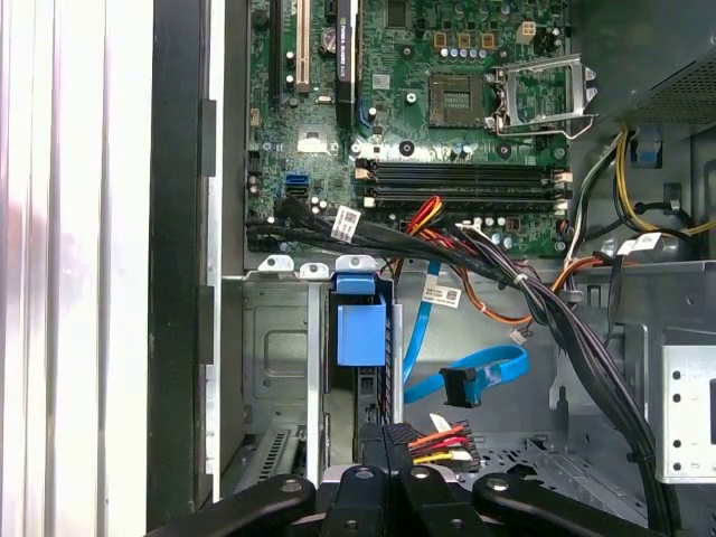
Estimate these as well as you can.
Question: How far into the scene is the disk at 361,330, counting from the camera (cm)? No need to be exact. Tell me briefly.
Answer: The distance between the lens and the disk at 361,330 is 19 cm.

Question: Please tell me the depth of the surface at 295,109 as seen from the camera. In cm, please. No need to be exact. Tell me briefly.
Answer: The distance between the lens and the surface at 295,109 is 33 cm.

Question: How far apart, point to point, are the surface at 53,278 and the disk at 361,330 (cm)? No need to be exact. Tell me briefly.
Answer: The real-world distance between the surface at 53,278 and the disk at 361,330 is approximately 29 cm.

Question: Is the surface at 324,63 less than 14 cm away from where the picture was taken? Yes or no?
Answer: No.

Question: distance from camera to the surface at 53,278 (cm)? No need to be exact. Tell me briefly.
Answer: The estimated depth of the surface at 53,278 from the camera is 35 cm.

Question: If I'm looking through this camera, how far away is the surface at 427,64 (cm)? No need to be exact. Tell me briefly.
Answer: The distance from the camera to the surface at 427,64 is 34 cm.

